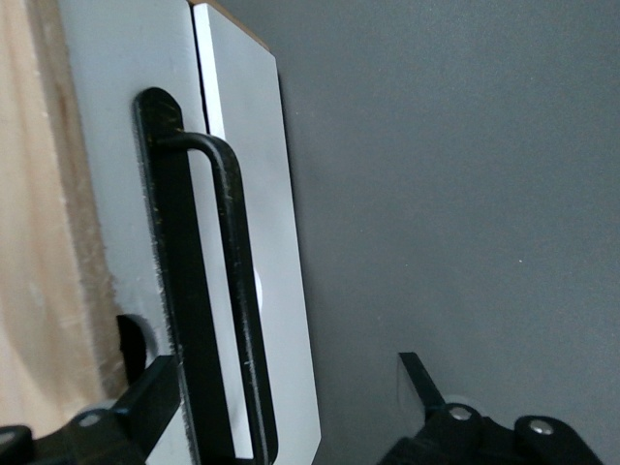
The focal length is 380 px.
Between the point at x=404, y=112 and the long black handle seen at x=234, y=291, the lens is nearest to the long black handle seen at x=234, y=291.
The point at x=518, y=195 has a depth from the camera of 27 centimeters.
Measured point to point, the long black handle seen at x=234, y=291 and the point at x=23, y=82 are 10 centimeters apart.
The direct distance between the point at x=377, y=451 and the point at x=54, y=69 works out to 36 centimeters.
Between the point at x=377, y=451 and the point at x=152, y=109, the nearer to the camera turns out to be the point at x=152, y=109.
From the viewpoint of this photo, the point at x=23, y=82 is 11 centimeters away.
